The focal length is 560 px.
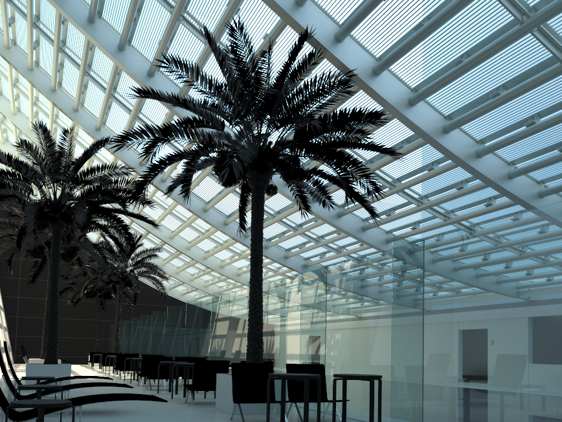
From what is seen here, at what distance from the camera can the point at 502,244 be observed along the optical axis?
6412 mm

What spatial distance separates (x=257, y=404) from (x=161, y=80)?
10.3 meters

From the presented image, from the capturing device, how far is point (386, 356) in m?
8.16

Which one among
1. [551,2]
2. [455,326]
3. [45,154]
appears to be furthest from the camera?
[45,154]

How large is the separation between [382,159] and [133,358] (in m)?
10.6

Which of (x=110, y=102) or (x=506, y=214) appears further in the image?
(x=110, y=102)

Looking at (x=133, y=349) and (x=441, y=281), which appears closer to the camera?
(x=441, y=281)

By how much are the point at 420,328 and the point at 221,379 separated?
13.1 ft

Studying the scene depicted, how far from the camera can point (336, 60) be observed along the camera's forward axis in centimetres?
1141

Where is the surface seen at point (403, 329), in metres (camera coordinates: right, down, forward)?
(1.64, 1.56, 7.34)

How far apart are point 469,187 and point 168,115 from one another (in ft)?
29.5

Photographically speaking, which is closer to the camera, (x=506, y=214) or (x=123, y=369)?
(x=506, y=214)

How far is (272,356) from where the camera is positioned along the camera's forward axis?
1210 centimetres

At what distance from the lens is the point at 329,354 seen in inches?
384

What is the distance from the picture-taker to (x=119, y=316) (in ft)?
89.4

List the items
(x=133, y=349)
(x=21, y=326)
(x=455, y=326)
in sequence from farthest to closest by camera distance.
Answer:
(x=21, y=326) > (x=133, y=349) > (x=455, y=326)

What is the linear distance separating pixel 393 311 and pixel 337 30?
6244mm

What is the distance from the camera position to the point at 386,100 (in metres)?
11.6

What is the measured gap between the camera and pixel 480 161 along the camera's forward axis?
1231cm

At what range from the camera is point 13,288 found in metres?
36.1

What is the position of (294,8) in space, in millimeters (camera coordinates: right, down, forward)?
(252, -3634, 11171)

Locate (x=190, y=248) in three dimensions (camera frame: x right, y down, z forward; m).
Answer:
(-4.47, 1.87, 28.18)

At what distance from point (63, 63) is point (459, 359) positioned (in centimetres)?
1745
